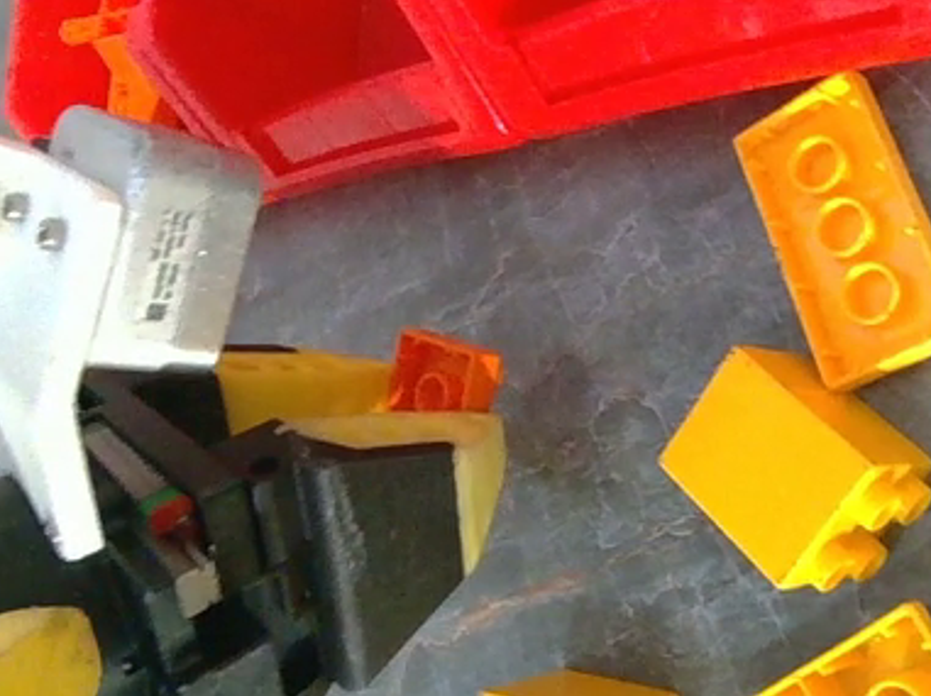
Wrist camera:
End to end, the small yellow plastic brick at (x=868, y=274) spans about 0.064 meters.
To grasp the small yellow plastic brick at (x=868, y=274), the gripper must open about 0.032 meters.
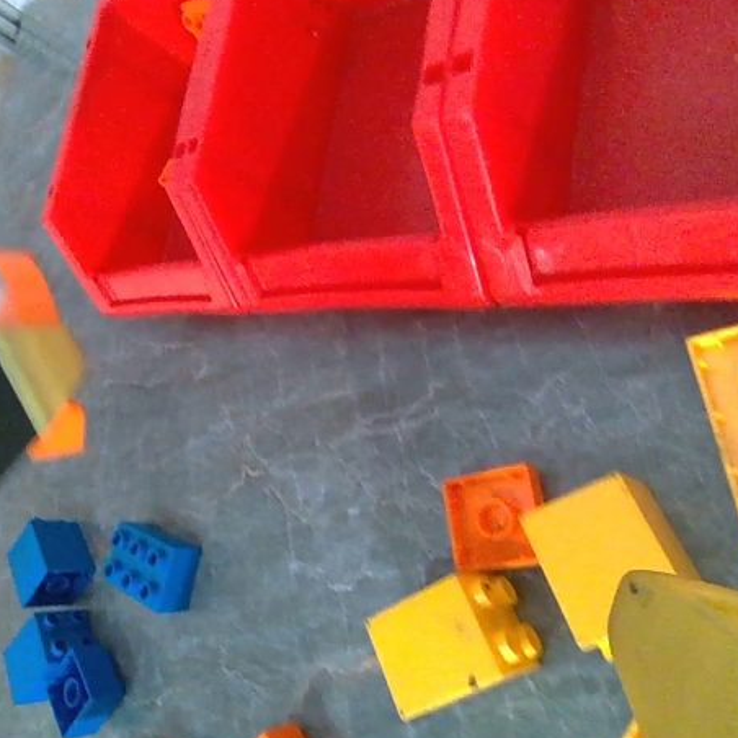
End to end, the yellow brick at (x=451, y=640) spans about 0.046 meters.
